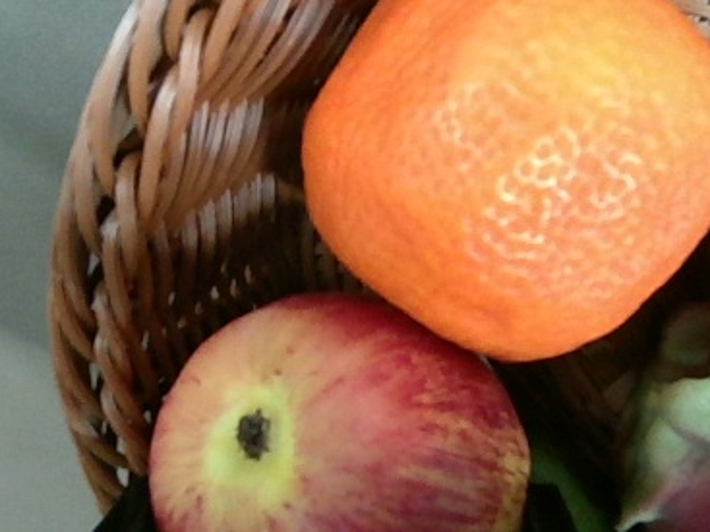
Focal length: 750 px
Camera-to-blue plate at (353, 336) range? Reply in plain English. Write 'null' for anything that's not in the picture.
null
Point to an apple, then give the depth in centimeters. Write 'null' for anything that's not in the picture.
(341, 490), 11.8 cm
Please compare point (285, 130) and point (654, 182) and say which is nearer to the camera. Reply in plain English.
Point (654, 182), I think.
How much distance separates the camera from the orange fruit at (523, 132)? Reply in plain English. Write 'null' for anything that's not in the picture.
The camera is 10.8 cm from the orange fruit at (523, 132).
